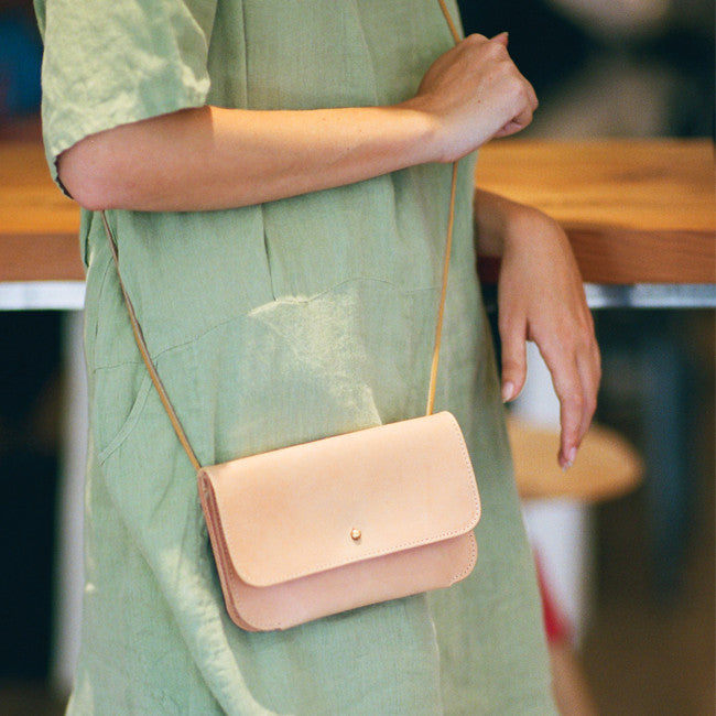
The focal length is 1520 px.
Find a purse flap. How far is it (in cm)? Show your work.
Pixel: (344, 498)
Opposite edges: (207, 520), (472, 469)
Size in pixels = sqrt((472 - 207)^2 + (520 - 469)^2) = 270 px
Physical size: about 19.0 cm
Distance = focal length * physical size / size in pixels = 1520 * 19.0 / 270 = 107.0 cm
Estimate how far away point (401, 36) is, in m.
1.16
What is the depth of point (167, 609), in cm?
109.1
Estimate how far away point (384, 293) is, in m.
1.12
